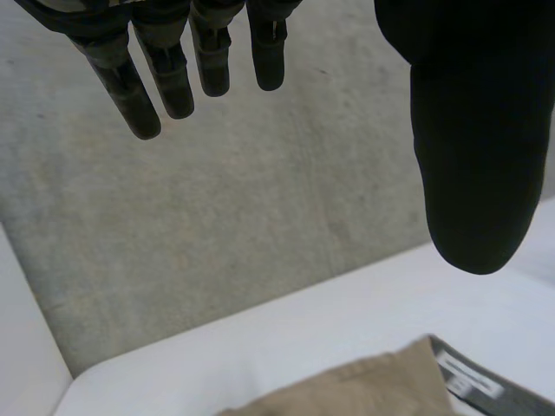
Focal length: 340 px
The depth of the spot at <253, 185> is 68.5 centimetres.
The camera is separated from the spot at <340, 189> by 72.7 centimetres.
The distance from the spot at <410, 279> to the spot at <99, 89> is 68.8 centimetres.
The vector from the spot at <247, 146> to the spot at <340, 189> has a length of 21.7 centimetres.
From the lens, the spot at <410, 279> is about 68.5 centimetres away.
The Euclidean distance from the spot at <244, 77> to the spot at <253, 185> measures 20.9 centimetres.
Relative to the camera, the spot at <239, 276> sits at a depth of 70.8 centimetres.
